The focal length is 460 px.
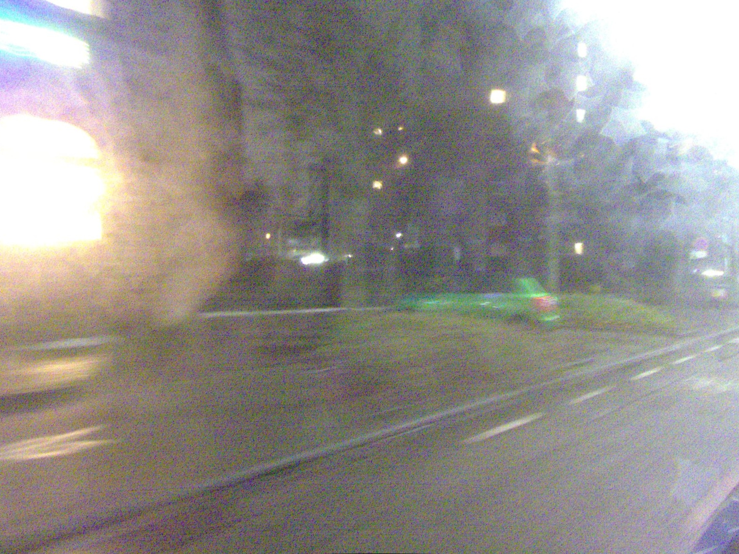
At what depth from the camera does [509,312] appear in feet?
31.7

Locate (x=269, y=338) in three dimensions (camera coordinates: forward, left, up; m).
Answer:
(8.89, 1.92, -1.14)

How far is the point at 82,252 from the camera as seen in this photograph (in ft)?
28.2

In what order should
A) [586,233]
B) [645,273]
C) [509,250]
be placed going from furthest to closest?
[509,250], [586,233], [645,273]

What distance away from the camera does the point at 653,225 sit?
3143cm

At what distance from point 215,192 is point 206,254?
139 inches

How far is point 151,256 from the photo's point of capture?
30.4 feet

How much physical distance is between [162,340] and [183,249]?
391cm

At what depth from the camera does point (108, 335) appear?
23.9 ft

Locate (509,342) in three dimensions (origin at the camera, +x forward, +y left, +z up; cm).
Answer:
(677, -208, -93)

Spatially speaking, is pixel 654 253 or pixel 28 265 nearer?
pixel 28 265

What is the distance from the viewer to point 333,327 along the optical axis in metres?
8.50

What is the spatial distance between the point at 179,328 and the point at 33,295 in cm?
257

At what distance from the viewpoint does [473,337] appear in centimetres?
667

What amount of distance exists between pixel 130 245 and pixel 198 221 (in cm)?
509

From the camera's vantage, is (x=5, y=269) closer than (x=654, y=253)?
Yes

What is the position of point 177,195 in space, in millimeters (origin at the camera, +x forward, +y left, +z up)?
(10777, 4466, 1821)

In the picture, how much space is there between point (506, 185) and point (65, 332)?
40.6 metres

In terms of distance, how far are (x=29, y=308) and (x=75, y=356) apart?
1786mm

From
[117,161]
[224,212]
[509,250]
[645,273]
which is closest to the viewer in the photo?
[117,161]

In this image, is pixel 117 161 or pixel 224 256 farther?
pixel 224 256

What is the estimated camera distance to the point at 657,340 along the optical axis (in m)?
10.2

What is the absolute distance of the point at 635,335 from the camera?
10.6m
